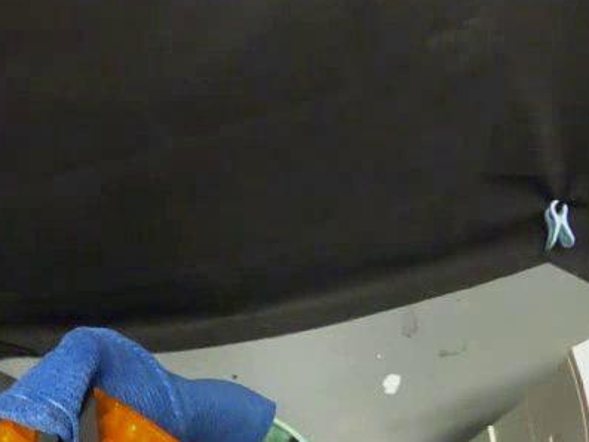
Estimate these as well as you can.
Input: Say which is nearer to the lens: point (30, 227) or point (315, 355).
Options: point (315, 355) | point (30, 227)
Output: point (30, 227)
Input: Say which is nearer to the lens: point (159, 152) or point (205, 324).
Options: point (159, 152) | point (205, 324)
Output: point (159, 152)
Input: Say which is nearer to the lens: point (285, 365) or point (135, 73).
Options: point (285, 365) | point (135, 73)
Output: point (135, 73)
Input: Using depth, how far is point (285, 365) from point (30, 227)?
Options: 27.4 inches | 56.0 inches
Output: 27.4 inches
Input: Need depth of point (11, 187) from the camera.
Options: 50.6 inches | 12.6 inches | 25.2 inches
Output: 25.2 inches
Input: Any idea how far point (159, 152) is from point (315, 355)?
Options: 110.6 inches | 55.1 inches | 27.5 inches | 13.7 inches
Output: 27.5 inches
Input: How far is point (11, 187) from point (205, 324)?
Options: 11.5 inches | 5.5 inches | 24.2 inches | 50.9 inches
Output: 24.2 inches
